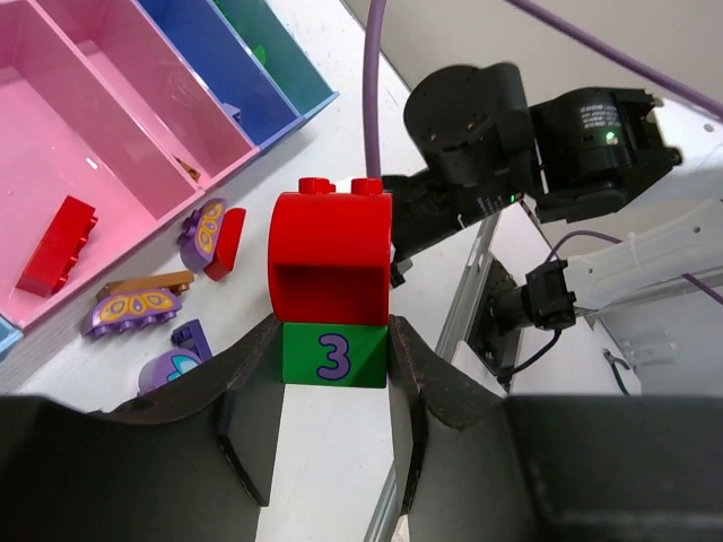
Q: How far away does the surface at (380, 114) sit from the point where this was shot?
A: It's about 26.0 inches away.
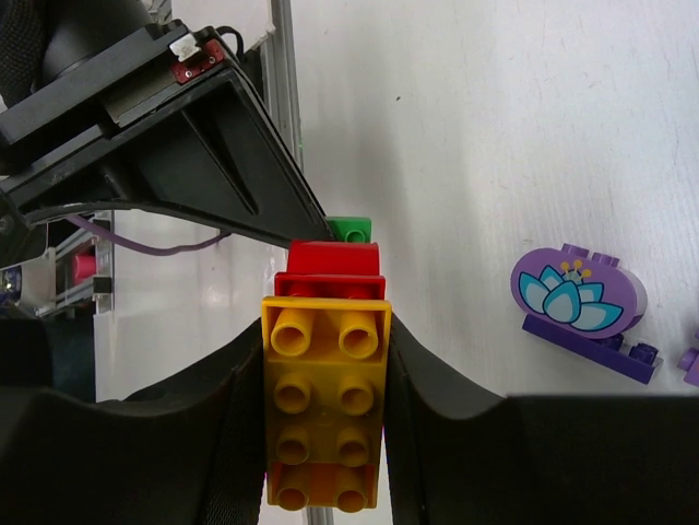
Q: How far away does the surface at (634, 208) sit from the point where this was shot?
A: It's about 9.1 inches away.
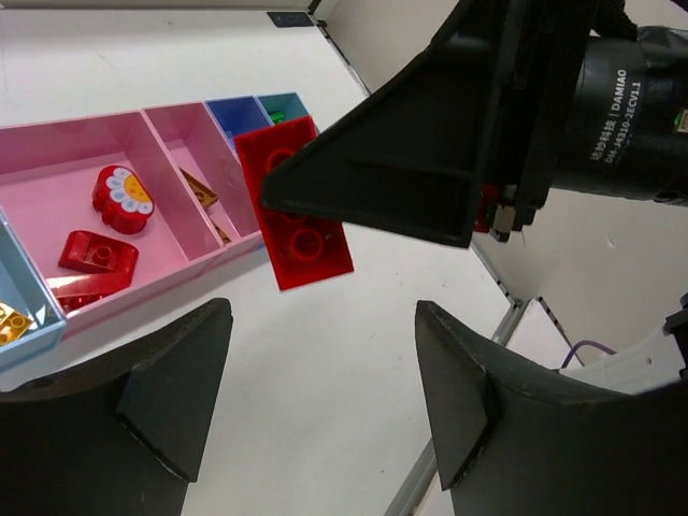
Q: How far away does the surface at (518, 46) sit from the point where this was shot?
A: It's about 4.9 inches away.
